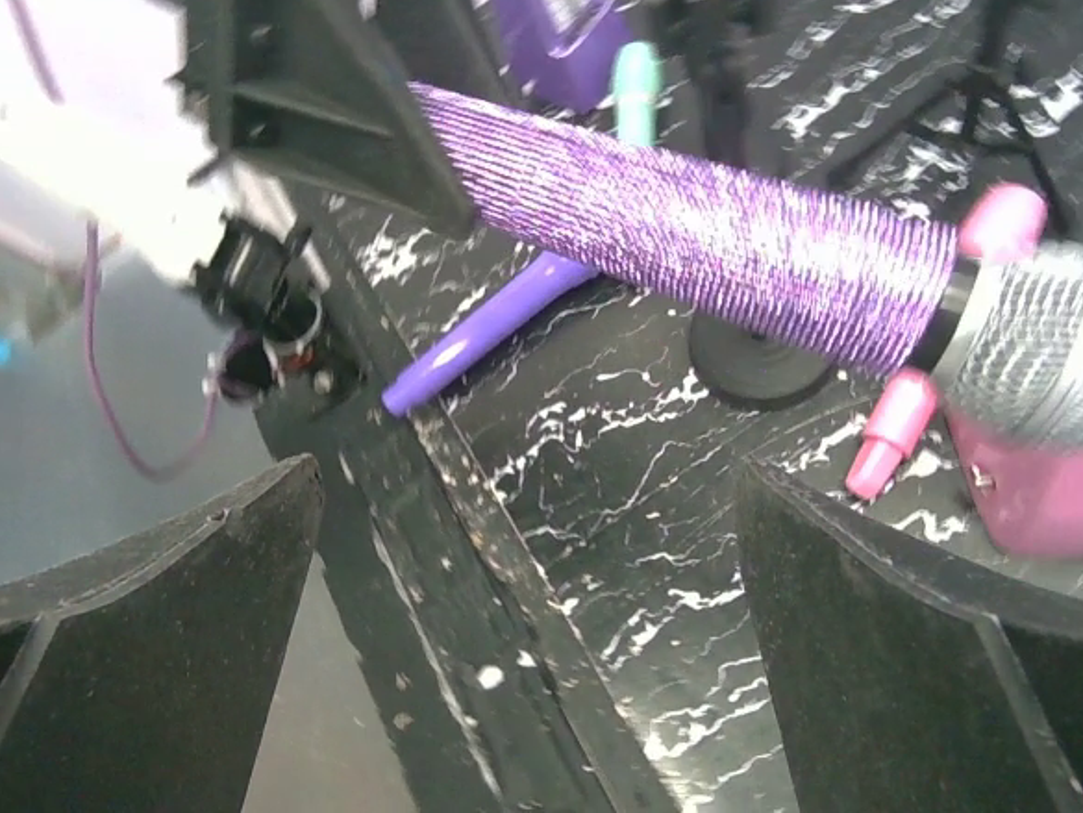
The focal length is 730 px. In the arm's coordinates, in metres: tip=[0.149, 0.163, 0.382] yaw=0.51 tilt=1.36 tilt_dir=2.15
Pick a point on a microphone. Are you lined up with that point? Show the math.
Microphone: pixel (839, 276)
Spot straight below the gripper: (719, 664)
Gap right in the image: about 0.072 m
Gap up in the image: about 0.056 m
Image right, in the arm's axes = (cos(yaw), sin(yaw)) = (cos(0.51), sin(0.51)) = (0.873, 0.488)
Image up, in the arm's axes = (-sin(yaw), cos(yaw)) = (-0.488, 0.873)
Move = gap right * image right + gap up * image up = 0.072 * (0.873, 0.488) + 0.056 * (-0.488, 0.873) = (0.036, 0.084) m
Target = tip + move = (0.149, 0.163) + (0.036, 0.084) = (0.185, 0.247) m
Length of the move = sqrt(0.036^2 + 0.084^2) = 0.091 m
Lined up (within 0.02 m)? 0.091 >= 0.02, so no
